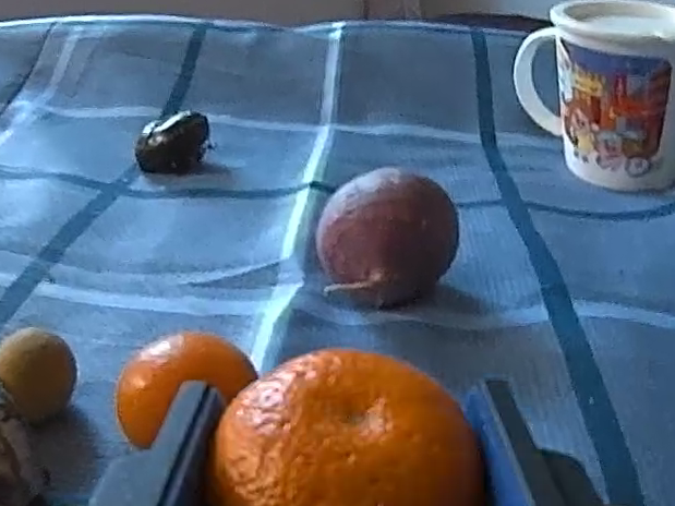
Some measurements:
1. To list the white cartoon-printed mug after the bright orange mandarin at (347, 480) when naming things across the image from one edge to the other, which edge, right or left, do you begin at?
left
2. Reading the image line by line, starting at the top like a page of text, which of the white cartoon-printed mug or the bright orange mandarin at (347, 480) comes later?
the bright orange mandarin
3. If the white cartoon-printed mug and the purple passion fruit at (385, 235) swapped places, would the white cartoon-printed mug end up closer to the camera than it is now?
yes
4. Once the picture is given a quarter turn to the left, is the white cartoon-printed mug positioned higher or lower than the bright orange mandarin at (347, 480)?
higher
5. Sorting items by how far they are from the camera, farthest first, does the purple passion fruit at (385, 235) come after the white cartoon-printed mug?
yes
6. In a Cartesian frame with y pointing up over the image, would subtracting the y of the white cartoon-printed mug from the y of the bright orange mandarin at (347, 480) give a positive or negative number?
negative
